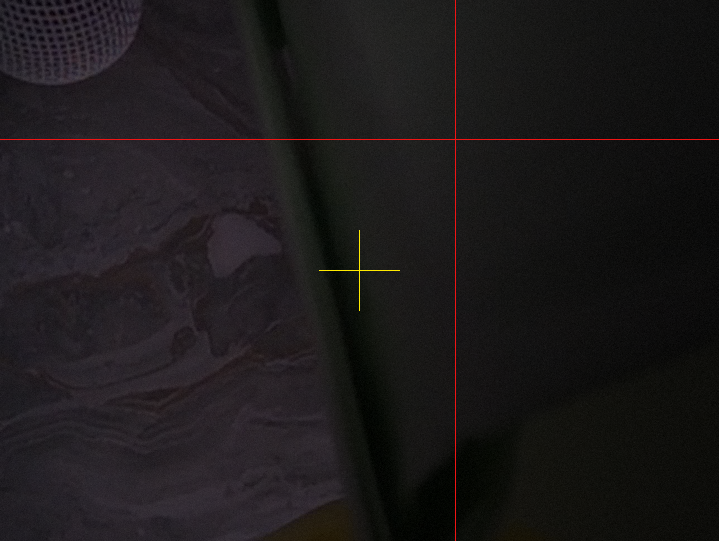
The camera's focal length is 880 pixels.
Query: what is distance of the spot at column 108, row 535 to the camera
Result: Roughly 26.3 cm
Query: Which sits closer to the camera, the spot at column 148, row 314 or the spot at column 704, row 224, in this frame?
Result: The spot at column 704, row 224
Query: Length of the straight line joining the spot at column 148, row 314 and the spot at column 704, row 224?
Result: Roughly 23.2 cm
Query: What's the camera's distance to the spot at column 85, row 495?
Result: Roughly 26.2 cm
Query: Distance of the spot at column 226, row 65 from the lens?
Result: Roughly 26.9 cm
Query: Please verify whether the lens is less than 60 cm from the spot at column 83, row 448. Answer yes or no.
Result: Yes
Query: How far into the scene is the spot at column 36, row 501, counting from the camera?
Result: Roughly 26.0 cm
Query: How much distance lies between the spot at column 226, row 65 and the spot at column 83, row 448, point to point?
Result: Roughly 12.2 cm
